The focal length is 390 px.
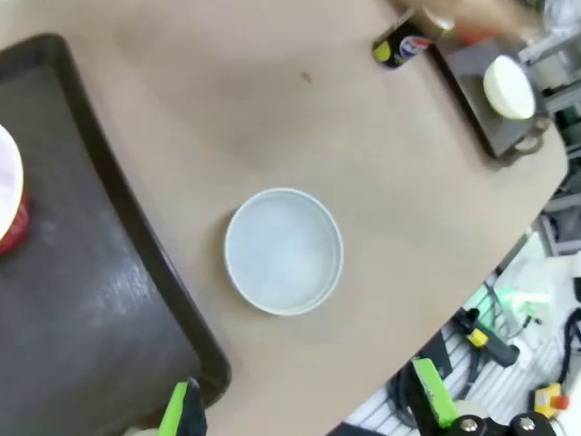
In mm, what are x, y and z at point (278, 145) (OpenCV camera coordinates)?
(-13, -77, 410)

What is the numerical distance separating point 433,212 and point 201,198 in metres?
0.30

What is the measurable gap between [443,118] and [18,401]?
2.004 feet

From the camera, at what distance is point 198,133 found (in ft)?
1.25

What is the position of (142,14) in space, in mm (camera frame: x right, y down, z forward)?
(-163, -230, 371)

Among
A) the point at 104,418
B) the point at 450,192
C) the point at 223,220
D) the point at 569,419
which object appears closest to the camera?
the point at 104,418

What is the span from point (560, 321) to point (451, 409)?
0.82m

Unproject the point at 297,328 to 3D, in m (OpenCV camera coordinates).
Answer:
(0.008, 0.114, 0.389)

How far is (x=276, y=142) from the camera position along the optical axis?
16.14 inches

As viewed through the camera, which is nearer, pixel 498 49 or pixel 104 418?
pixel 104 418

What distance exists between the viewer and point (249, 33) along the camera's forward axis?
16.42 inches

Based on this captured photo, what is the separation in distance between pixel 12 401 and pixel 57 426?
0.147 ft

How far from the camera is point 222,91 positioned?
39.5cm

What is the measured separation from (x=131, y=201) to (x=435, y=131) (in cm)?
40.8

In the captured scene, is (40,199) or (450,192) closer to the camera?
(40,199)

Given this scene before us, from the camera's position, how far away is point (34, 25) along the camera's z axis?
0.31 meters

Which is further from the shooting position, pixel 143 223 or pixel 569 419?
pixel 569 419

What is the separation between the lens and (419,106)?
0.51 m

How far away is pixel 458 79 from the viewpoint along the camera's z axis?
0.53 meters

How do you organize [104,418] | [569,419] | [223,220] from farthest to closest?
[569,419], [223,220], [104,418]

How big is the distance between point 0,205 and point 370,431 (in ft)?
1.94

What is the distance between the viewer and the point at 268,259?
1.202 ft

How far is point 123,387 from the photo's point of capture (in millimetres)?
295
